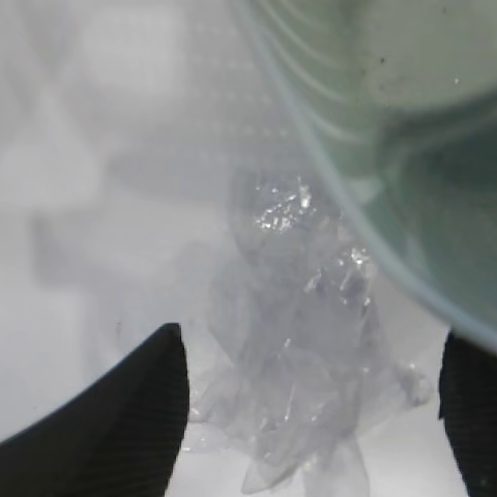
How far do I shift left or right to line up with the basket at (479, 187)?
Probably 4.7 cm to the right.
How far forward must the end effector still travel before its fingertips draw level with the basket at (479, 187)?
Close to 3.2 cm.
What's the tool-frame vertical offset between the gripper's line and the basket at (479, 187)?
Approximately 2.5 cm up.
